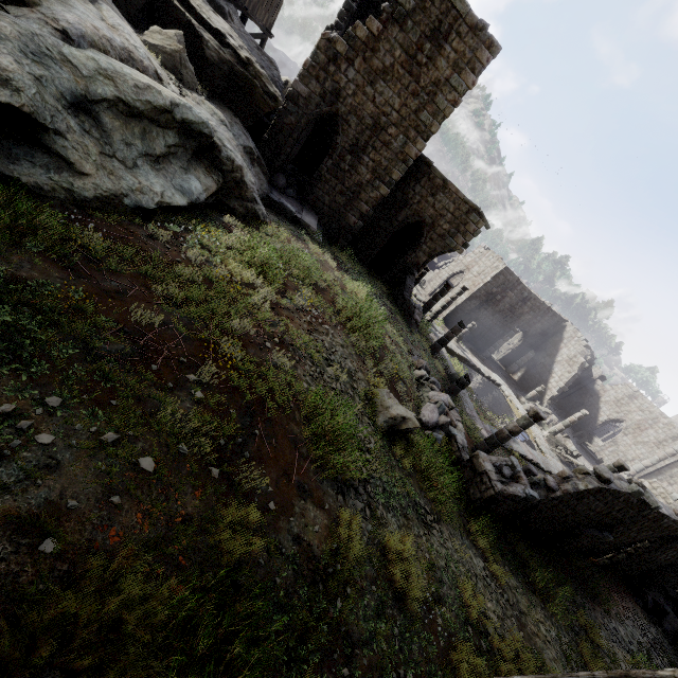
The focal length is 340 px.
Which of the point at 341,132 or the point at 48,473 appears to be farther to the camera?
the point at 341,132

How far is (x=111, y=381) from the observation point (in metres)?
3.56

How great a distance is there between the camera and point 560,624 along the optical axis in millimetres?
9758

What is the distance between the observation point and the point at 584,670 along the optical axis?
29.3 ft

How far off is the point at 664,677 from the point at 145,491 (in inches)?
264

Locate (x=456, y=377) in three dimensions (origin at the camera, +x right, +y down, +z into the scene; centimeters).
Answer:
(676, 223, 1958)

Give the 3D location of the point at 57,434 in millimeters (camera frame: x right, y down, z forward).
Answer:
(-2395, 816, 2887)

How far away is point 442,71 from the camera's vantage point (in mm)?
14008

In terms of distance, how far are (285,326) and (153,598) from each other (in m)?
5.06

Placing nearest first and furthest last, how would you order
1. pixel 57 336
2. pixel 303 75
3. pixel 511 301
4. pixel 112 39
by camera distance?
1. pixel 57 336
2. pixel 112 39
3. pixel 303 75
4. pixel 511 301

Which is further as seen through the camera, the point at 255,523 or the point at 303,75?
the point at 303,75

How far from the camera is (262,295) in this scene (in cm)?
745

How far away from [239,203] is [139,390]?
28.7ft

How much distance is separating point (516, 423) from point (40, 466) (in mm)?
14589

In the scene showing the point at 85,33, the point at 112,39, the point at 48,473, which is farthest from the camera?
the point at 112,39

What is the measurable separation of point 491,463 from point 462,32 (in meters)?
16.2

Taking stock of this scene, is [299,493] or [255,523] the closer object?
[255,523]

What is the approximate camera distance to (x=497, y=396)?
26.3m

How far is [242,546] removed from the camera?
11.7ft

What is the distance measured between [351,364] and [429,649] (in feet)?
18.0

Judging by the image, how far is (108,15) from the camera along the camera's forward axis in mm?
8328

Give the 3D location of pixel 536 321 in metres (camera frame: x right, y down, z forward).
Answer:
(18.50, -1.64, 31.73)

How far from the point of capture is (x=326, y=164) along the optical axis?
15812 mm
